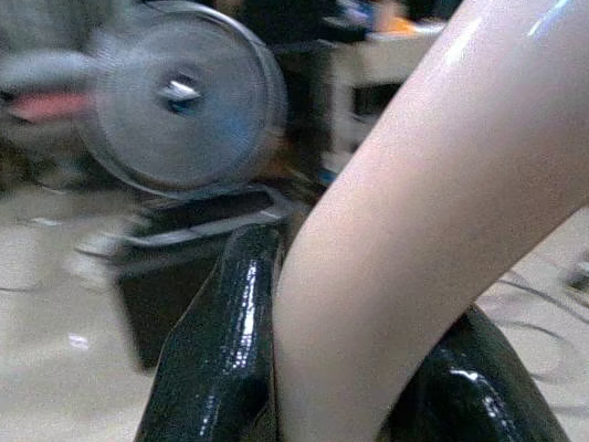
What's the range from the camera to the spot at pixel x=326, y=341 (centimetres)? 6.1 cm
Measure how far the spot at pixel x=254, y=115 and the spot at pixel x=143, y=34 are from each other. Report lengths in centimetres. 29.8 cm
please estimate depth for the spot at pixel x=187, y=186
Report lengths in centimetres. 99.9 cm
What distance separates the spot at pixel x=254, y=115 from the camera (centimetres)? 100.3 cm
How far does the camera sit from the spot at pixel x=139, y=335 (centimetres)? 99.6 cm
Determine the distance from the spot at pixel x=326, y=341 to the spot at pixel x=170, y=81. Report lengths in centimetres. 98.8 cm
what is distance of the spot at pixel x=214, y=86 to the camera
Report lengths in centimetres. 97.6 cm
